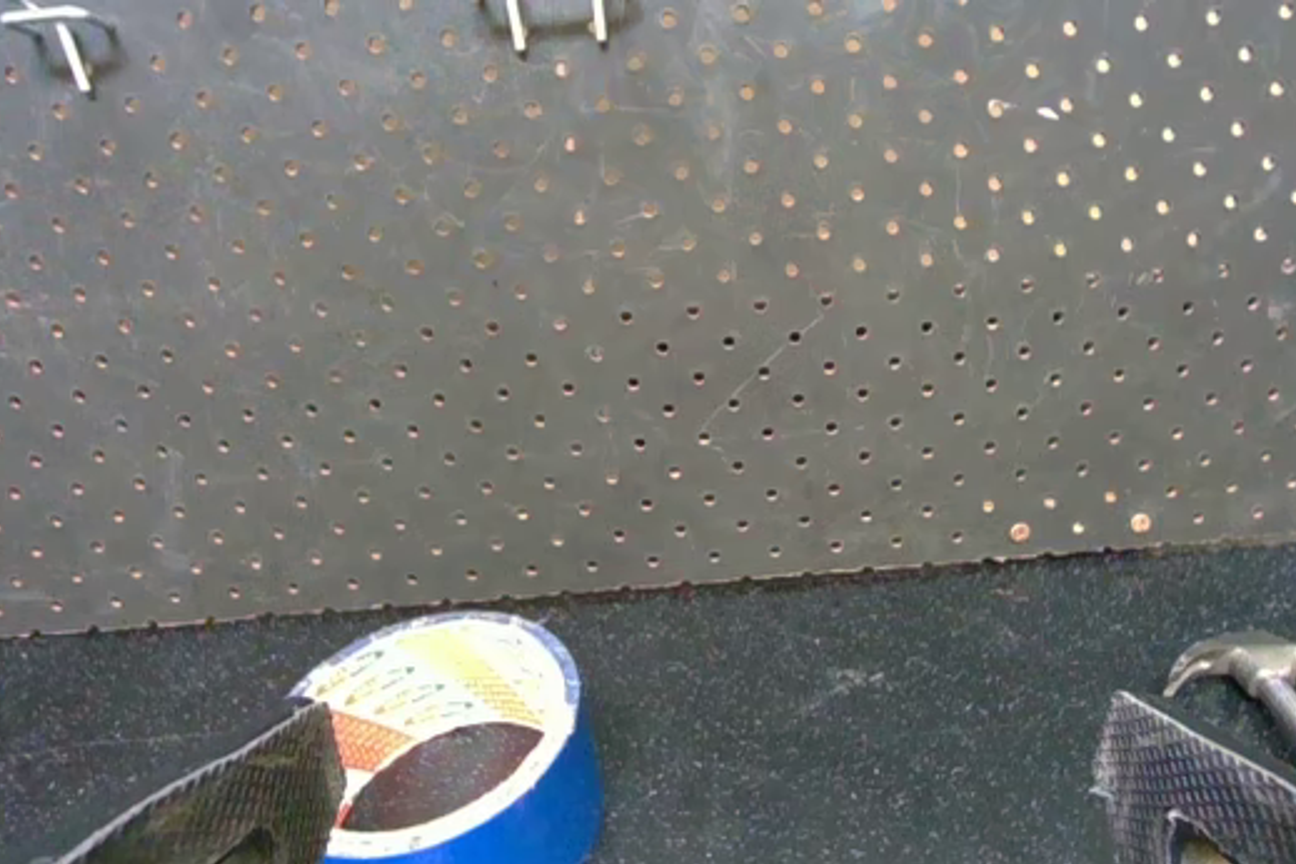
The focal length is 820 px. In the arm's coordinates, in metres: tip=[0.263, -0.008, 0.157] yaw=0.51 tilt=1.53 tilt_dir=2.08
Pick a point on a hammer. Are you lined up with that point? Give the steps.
Hammer: at (1264, 665)
Where the gripper would land if it went straight down: below the image
Gap right in the image ≈ 0.173 m
Gap up in the image ≈ 0.135 m
Image right, in the arm's axes = (cos(yaw), sin(yaw)) = (cos(0.51), sin(0.51)) = (0.873, 0.488)
Image up, in the arm's axes = (-sin(yaw), cos(yaw)) = (-0.488, 0.873)
Move = gap right × image right + gap up × image up = 0.173 × (0.873, 0.488) + 0.135 × (-0.488, 0.873) = (0.085, 0.202) m
New position = tip + move = (0.263, -0.008) + (0.085, 0.202) = (0.348, 0.194) m
Length of the move = √(0.085² + 0.202²) = 0.219 m
Lined up (within 0.02 m)? 0.219 ≥ 0.02, so no
